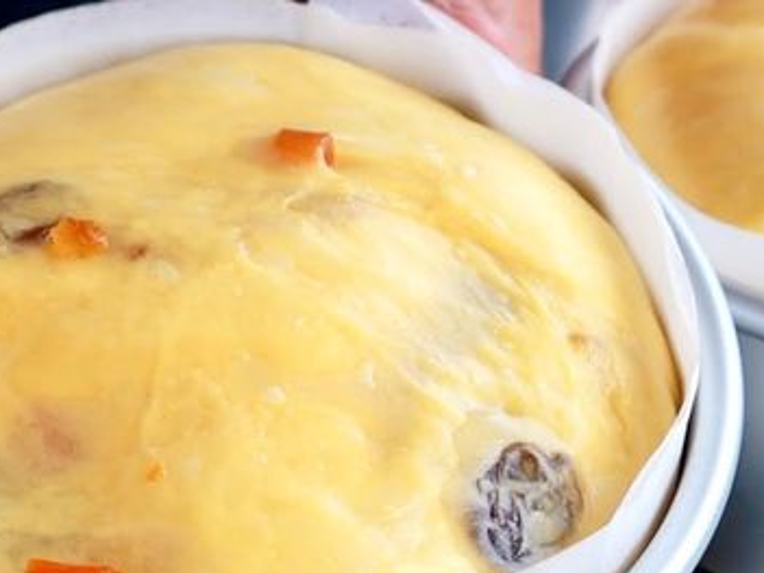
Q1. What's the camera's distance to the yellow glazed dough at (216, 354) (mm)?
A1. 543

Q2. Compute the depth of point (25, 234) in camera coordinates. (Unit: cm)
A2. 56.7

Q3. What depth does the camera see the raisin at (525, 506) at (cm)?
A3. 54.3

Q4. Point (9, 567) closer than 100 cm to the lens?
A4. yes

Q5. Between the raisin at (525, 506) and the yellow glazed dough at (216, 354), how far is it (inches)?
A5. 2.5

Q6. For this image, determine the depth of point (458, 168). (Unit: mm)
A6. 598

